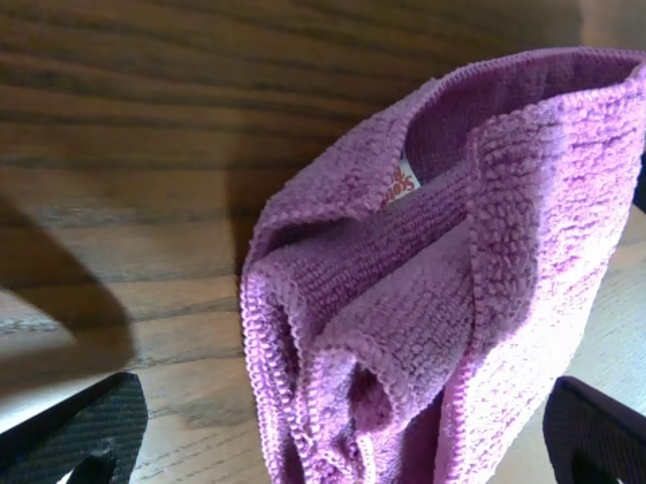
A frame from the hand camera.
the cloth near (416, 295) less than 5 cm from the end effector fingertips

Yes.

